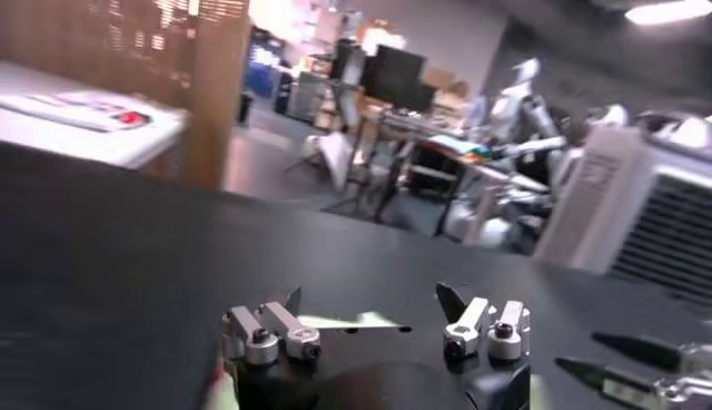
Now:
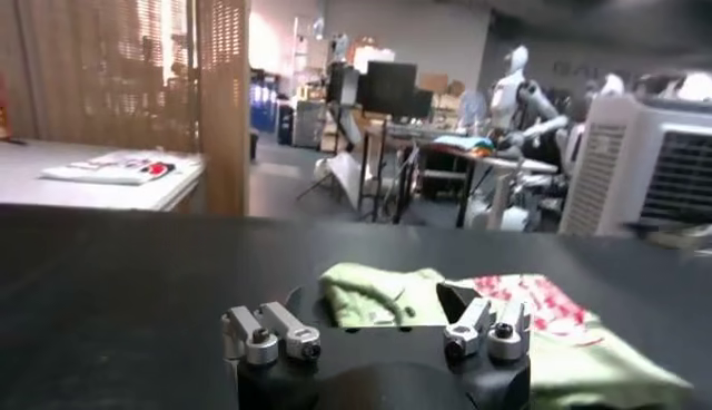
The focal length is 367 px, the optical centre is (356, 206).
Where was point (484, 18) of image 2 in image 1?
[501, 23]
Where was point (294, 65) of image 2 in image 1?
[302, 33]
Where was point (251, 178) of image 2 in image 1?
[238, 142]
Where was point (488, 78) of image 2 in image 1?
[494, 84]
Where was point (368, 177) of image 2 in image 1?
[358, 162]
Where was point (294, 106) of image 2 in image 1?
[295, 75]
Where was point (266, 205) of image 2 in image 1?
[249, 172]
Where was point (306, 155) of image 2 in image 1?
[299, 128]
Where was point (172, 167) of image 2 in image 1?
[149, 119]
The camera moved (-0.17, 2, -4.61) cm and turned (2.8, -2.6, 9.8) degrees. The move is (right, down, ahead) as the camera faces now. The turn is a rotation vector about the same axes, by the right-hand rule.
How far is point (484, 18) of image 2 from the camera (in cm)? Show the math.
Same point in image 1: (501, 23)
Lens distortion: small
Without the rotation = (501, 23) rotated by (-2.8, 2.6, -9.8) degrees = (485, 19)
Disparity in x = 485 - 484 = 1 px, too small to triangulate
Depth ~ 681.6 cm
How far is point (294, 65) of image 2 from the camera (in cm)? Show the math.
Same point in image 1: (302, 33)
Lens distortion: small
Without the rotation = (302, 33) rotated by (-2.8, 2.6, -9.8) degrees = (293, 65)
Disparity in x = 293 - 294 = -1 px, too small to triangulate
Depth ~ 659.9 cm
